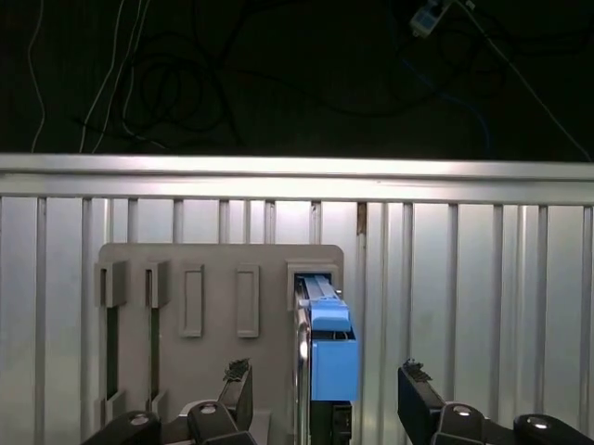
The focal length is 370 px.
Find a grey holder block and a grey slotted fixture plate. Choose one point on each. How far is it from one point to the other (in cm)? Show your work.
Grey holder block: at (248, 273), depth ≈ 30.1 cm
Grey slotted fixture plate: at (199, 306), depth ≈ 30.0 cm
Difference across the image ≈ 4.9 cm
Depth difference = 30.1 − 30.0 = 0.1 cm
Distance = √(difference across the image² + depth difference²) = √(4.9² + 0.1²) = 4.9 cm
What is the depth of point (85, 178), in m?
0.32
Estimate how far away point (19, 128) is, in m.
1.15
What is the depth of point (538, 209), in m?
0.32
